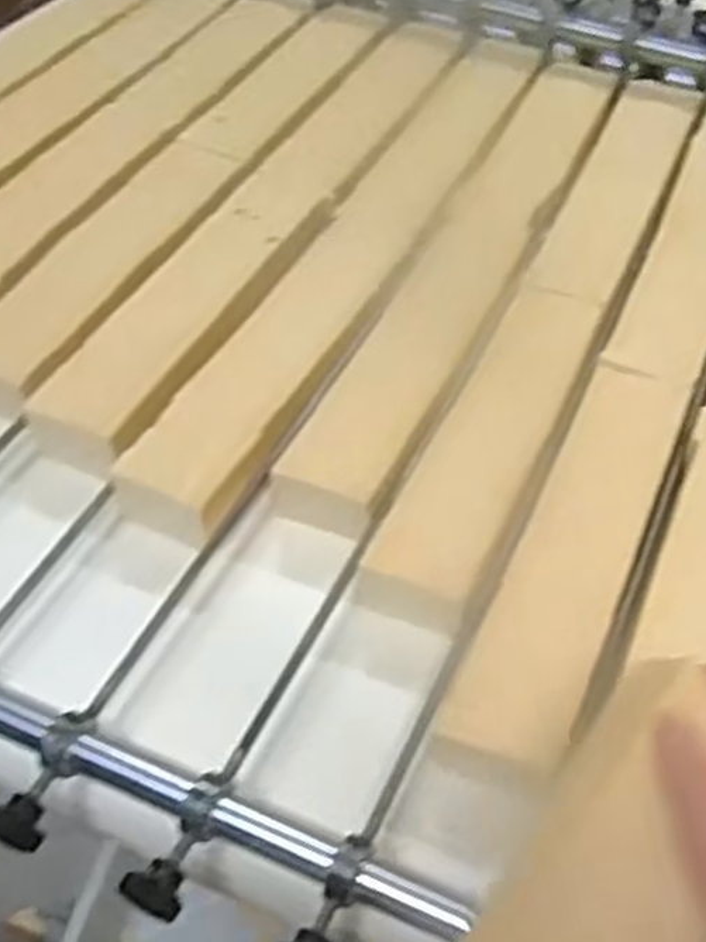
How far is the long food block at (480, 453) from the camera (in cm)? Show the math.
Edge pixels: (560, 293), (397, 614)
Physical span ≈ 27.1 cm
Span in the image = √((560 − 397)² + (614 − 293)²) = 360 px
Focal length ≈ 1060 px
Depth = focal length × physical span ÷ span in the image = 1060 × 27.1 ÷ 360 = 79.8 cm
